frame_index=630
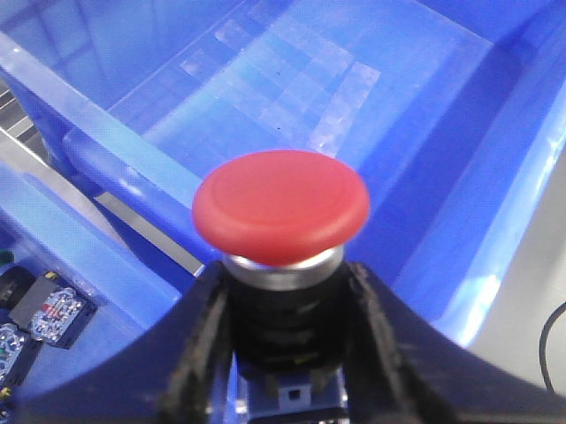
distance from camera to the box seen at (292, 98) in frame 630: 17.4 inches.
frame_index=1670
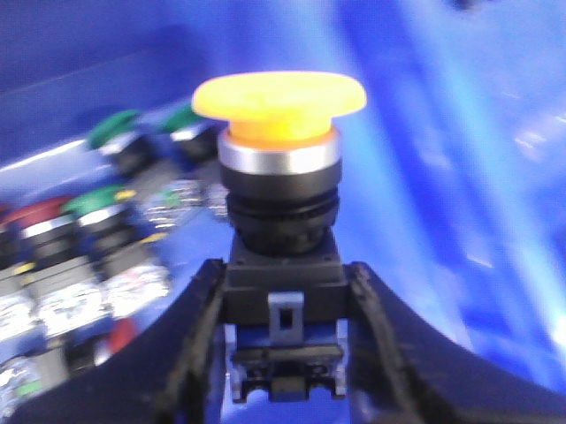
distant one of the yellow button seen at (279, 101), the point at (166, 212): The point at (166, 212).
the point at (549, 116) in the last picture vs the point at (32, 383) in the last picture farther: The point at (549, 116) in the last picture.
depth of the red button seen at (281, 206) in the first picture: 3.6 inches.
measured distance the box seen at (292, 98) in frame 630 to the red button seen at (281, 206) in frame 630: 14.3 inches.
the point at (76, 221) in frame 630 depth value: 7.5 inches.
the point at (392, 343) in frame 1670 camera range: 3.1 inches.
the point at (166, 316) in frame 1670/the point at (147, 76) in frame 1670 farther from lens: The point at (147, 76) in frame 1670.
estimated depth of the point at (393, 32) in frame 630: 19.7 inches.
